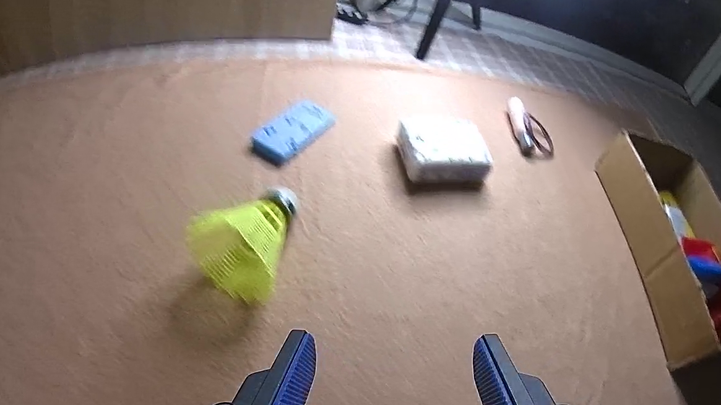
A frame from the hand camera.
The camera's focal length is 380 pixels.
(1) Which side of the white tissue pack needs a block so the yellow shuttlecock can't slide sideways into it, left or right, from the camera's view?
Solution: left
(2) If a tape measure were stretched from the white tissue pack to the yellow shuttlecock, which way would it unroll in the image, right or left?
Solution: left
